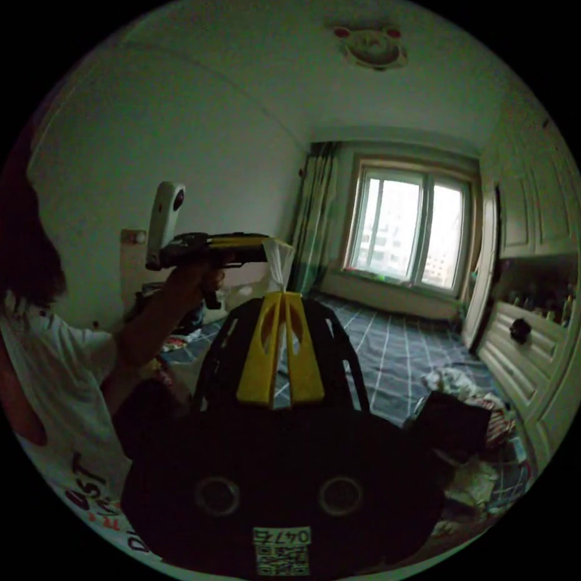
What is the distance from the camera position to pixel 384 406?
2.839ft

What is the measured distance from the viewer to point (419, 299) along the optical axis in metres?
2.450

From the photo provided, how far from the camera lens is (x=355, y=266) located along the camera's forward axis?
10.199ft

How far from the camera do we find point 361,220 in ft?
9.641
